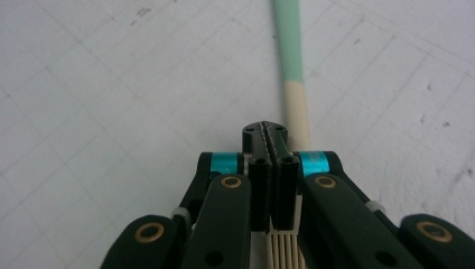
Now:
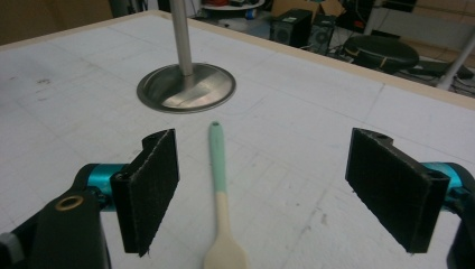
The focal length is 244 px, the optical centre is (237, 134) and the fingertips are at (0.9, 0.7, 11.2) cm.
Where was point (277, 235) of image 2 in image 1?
[404, 180]
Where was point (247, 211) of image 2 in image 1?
[345, 128]
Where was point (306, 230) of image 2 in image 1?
[463, 175]
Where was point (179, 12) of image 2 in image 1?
out of view
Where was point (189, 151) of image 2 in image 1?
[235, 12]
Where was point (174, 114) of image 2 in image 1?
out of view
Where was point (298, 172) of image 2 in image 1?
[447, 58]
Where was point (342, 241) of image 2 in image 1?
out of view
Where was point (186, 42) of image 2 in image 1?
out of view
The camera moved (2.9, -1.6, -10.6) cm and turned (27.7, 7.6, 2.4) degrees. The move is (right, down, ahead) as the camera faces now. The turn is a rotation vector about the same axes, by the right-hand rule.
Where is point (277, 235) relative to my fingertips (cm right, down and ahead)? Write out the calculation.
Same point in image 1: (404, 180)
Lens distortion: small
With the camera's turn undone = (404, 180) rotated by (-27.7, -7.6, -2.4) degrees = (396, 307)
Parallax in x = 396 - 277 = 119 px
Pixels from centre = 396 - 237 = 159 px
Depth = (focal length × move right - pixels from centre × move ahead) / parallax = (244 × 2.9 - 159 × (-10.6)) / 119 = (707.6 - (-1685.4)) / 119 = 2393 / 119 = 20.1 cm
Right of the camera = (x - centre x) × depth / focal length = (277 - 237) × 20.1 / 244 = 3.3 cm
Down from the camera = (y - centre y) × depth / focal length = (235 - 134) × 20.1 / 244 = 8.3 cm
From the fingertips = (right, down, depth) - fingertips = (3.3, 8.3, 20.1) - (0.9, 0.7, 11.2) = (2.4, 7.6, 8.9) cm
Is that point where the fingertips would close? no
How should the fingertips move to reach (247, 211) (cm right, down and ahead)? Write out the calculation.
Same point in image 1: (345, 128)
Lens distortion: small
With the camera's turn undone = (345, 128) rotated by (-27.7, -7.6, -2.4) degrees = (319, 247)
Parallax in x = 319 - 247 = 72 px
Pixels from centre = 319 - 237 = 82 px
Depth = (focal length × move right - pixels from centre × move ahead) / parallax = (244 × 2.9 - 82 × (-10.6)) / 72 = (707.6 - (-869.2)) / 72 = 1576.8 / 72 = 21.9 cm
Right of the camera = (x - centre x) × depth / focal length = (247 - 237) × 21.9 / 244 = 0.9 cm
Down from the camera = (y - centre y) × depth / focal length = (211 - 134) × 21.9 / 244 = 6.9 cm
From the fingertips = (right, down, depth) - fingertips = (0.9, 6.9, 21.9) - (0.9, 0.7, 11.2) = (0.0, 6.2, 10.7) cm
Is that point where the fingertips would close? no
